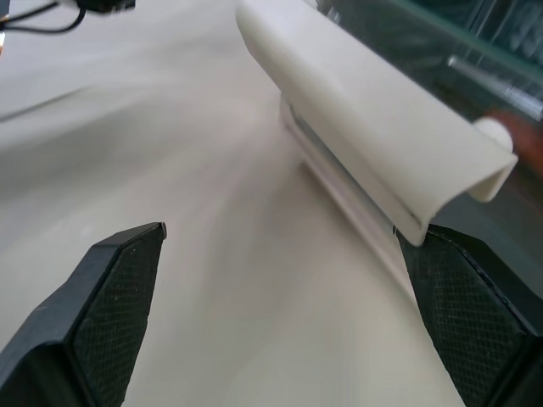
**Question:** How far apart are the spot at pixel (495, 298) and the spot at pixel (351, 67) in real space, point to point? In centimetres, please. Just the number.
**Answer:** 6.9

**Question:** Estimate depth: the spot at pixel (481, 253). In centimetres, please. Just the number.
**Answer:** 7.0

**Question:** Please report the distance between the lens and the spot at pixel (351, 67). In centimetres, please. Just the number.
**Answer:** 9.6

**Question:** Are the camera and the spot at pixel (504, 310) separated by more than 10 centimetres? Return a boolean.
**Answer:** false

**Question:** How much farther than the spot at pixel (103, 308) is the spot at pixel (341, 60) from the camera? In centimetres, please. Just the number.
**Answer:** 3.6

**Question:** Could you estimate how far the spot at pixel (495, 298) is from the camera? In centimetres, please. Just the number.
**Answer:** 6.1

